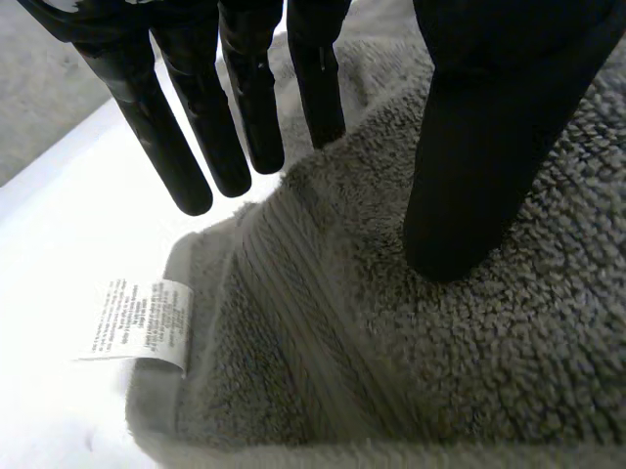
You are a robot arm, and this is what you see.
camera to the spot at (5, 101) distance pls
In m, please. 0.543 m
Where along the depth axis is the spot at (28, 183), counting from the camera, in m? 0.497 m
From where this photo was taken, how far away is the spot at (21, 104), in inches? 22.0 in
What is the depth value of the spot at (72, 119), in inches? 24.1 in
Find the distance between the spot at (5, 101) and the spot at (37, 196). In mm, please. 216 mm
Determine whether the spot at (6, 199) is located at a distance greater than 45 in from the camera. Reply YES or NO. NO
